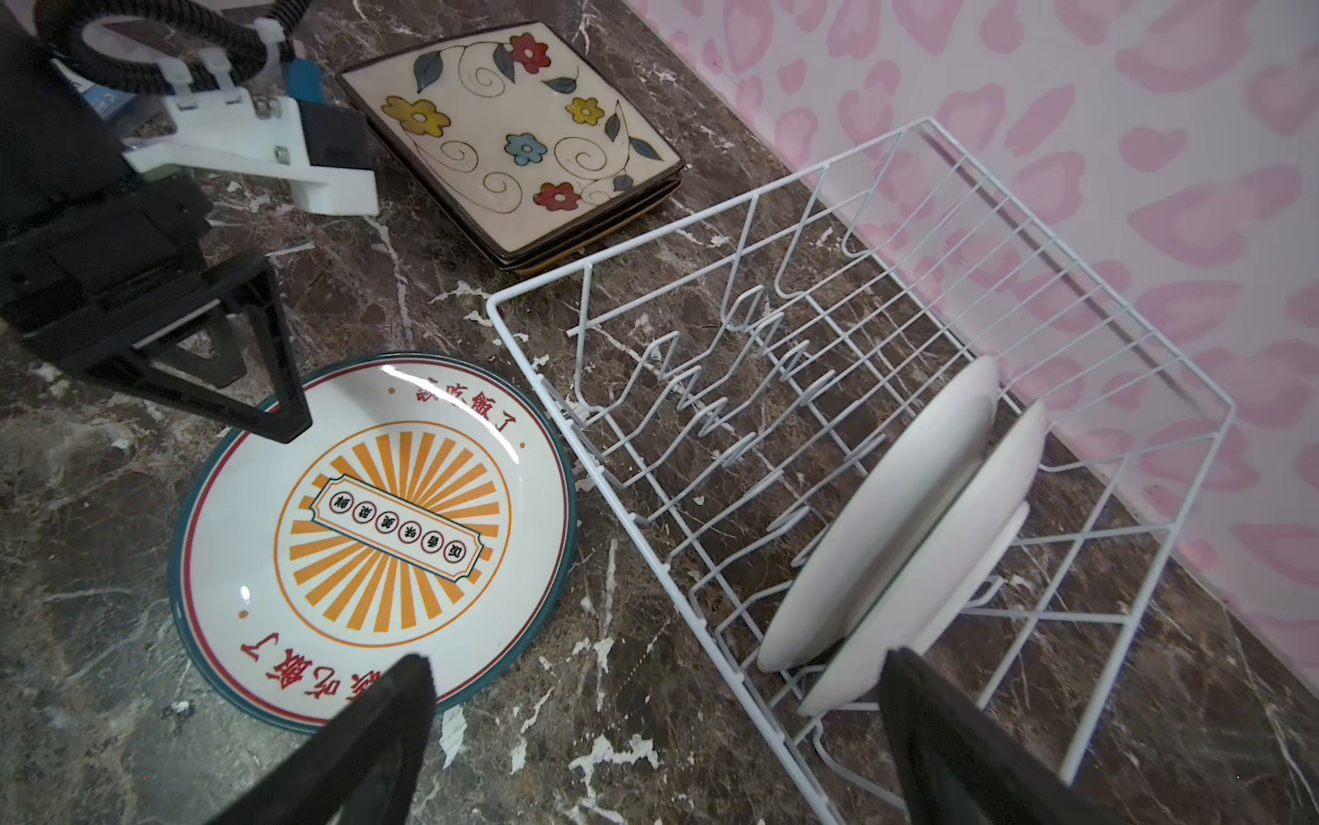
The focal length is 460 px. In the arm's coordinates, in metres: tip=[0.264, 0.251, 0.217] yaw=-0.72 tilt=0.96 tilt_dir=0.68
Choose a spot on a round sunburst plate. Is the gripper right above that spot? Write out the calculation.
Round sunburst plate: pixel (368, 542)
Going straight down, the gripper lands at: (568, 671)
Error right in the picture ≈ -0.119 m
Error up in the picture ≈ 0.062 m
Picture right, in the arm's axes = (cos(yaw), sin(yaw)) = (cos(-0.72), sin(-0.72)) = (0.752, -0.659)
Picture up, in the arm's axes = (-sin(yaw), cos(yaw)) = (0.659, 0.752)
Move = error right × picture right + error up × picture up = -0.119 × (0.752, -0.659) + 0.062 × (0.659, 0.752) = (-0.049, 0.125) m
Goal = tip + move = (0.264, 0.251) + (-0.049, 0.125) = (0.215, 0.376) m
Distance to move = √((-0.049)² + 0.125²) = 0.134 m
Lined up (within 0.02 m)? 0.134 ≥ 0.02, so no
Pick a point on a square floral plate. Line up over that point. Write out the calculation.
Square floral plate: pixel (538, 156)
Going straight down, the gripper lands at: (568, 671)
Error right in the picture ≈ -0.056 m
Error up in the picture ≈ 0.367 m
Picture right, in the arm's axes = (cos(yaw), sin(yaw)) = (cos(-0.72), sin(-0.72)) = (0.752, -0.659)
Picture up, in the arm's axes = (-sin(yaw), cos(yaw)) = (0.659, 0.752)
Move = error right × picture right + error up × picture up = -0.056 × (0.752, -0.659) + 0.367 × (0.659, 0.752) = (0.200, 0.313) m
Goal = tip + move = (0.264, 0.251) + (0.200, 0.313) = (0.464, 0.564) m
Distance to move = √(0.200² + 0.313²) = 0.371 m
Already lined up (within 0.02 m)? 0.371 ≥ 0.02, so no
